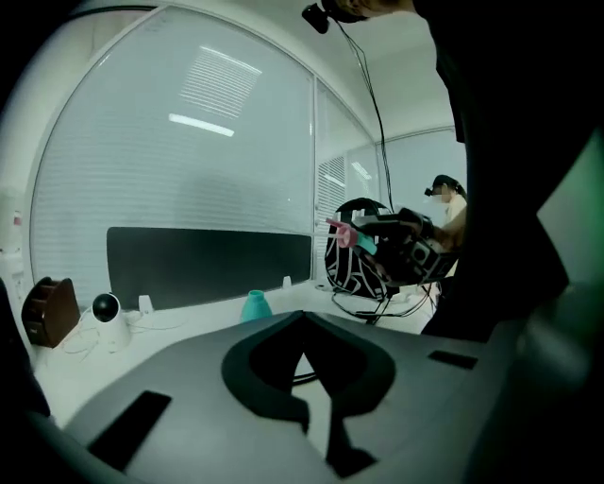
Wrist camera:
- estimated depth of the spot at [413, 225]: 0.19 m
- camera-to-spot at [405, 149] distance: 1.50 m
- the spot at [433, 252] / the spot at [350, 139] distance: 1.52 m
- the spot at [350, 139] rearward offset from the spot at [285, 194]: 0.53 m
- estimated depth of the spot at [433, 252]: 0.17 m
